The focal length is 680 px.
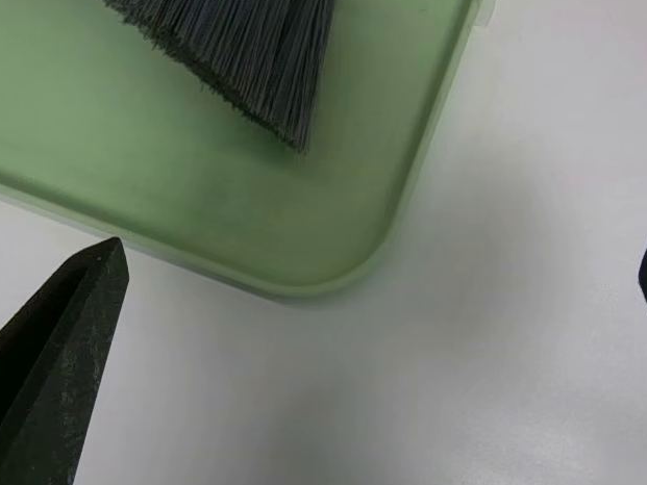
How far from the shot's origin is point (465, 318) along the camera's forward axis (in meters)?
0.224

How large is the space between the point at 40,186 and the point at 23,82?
40 millimetres

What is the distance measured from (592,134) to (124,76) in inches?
6.49

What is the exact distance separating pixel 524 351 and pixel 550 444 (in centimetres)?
3.1

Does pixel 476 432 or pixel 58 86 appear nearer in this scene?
pixel 476 432

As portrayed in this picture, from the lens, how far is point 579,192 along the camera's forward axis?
0.225 meters

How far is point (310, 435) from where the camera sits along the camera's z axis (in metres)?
0.225

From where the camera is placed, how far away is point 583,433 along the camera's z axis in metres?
0.214

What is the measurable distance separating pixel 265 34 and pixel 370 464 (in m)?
0.139

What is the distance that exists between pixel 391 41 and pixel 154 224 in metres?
0.104

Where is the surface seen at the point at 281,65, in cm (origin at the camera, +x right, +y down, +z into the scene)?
(-1.2, -5.2, 20.2)

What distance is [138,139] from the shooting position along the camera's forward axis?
0.245 m

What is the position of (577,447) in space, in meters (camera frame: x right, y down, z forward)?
(0.082, 0.066, 0.213)

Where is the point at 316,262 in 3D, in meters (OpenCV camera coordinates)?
(-0.003, 0.007, 0.231)

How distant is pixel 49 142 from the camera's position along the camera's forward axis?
0.250 meters

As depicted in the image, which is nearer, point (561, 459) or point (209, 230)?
point (561, 459)

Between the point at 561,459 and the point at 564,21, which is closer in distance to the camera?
the point at 561,459

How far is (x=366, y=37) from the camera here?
239 millimetres

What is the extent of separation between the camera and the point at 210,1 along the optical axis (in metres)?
0.191

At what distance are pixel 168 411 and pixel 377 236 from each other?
0.095 m

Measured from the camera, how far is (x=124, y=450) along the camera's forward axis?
233mm
